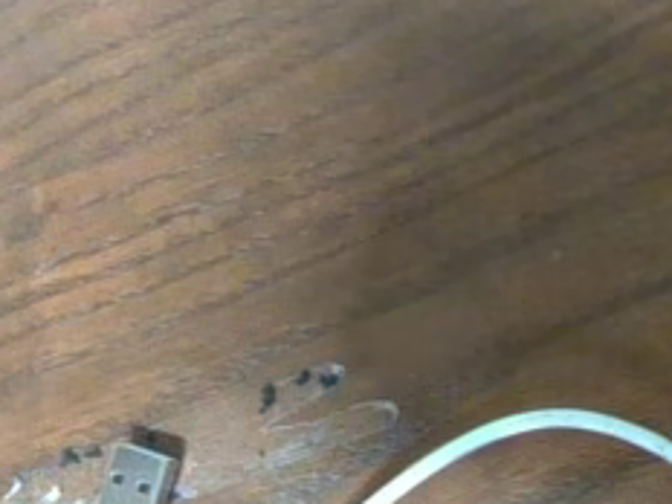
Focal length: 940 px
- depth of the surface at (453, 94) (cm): 17.7
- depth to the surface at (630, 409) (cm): 15.4
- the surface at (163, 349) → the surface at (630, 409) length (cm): 8.8
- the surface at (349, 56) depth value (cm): 18.6
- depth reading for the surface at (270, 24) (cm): 19.3
